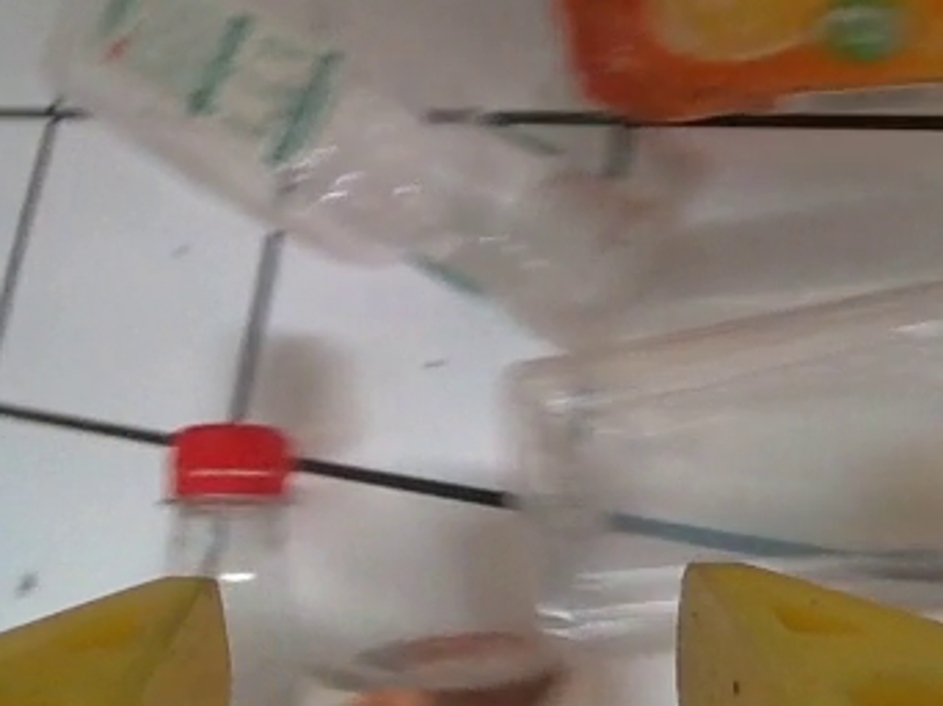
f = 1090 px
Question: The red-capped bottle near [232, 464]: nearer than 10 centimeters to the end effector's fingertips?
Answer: no

